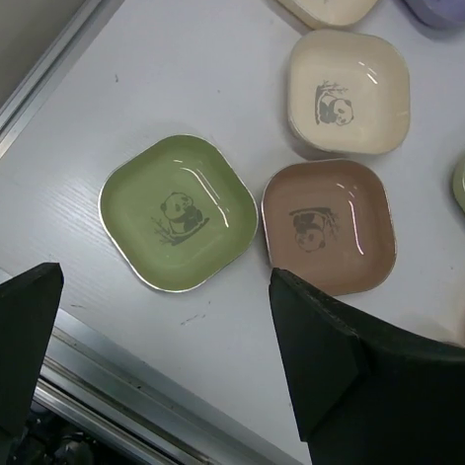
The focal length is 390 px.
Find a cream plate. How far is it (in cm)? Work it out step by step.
Position in the image: (348, 79)
Edge pixels: (288, 91), (409, 91)
Span in pixels = 409 - 288 = 121 px
Actual span ≈ 14.0 cm
Depth = focal length · actual span / span in pixels = 390 · 14.0 / 121 = 45.1 cm
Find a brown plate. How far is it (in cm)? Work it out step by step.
Position in the image: (327, 217)
Edge pixels: (317, 162), (339, 294)
Span in pixels = √((339 - 317)² + (294 - 162)²) = 134 px
Actual span ≈ 14.5 cm
Depth = focal length · actual span / span in pixels = 390 · 14.5 / 134 = 42.2 cm
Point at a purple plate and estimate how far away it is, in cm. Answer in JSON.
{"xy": [442, 10], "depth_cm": 48.1}
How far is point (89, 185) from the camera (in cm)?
41.7
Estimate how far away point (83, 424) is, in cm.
38.3
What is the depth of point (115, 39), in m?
0.441
